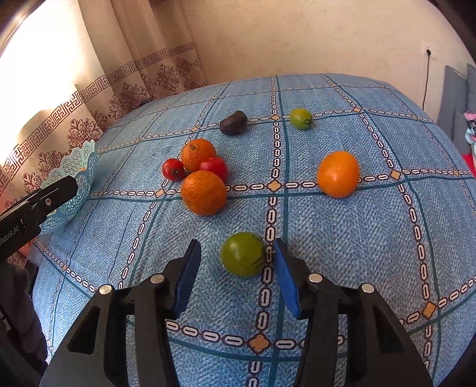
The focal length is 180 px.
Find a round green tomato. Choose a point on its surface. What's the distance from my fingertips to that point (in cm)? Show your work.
Where the fingertips would meet: pixel (237, 247), depth ≈ 12.9 cm
Round green tomato: pixel (242, 254), depth ≈ 10.5 cm
Ahead = object depth − fingertip depth = 10.5 − 12.9 = -2.4 cm
Right of the fingertips ≈ 0.2 cm
Down from the fingertips ≈ -0.2 cm
Straight-line distance = √(ahead² + right² + down²) = √((-2.4)² + 0.2² + (-0.2)²) = 2.4 cm
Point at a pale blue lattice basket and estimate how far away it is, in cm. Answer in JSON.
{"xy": [81, 171], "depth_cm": 18.5}
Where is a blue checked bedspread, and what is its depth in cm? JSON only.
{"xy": [367, 121], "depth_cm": 18.3}
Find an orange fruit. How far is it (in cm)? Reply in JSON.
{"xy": [338, 172], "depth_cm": 12.3}
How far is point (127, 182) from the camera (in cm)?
22.2
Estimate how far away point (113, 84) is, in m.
0.482
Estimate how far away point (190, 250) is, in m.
0.102
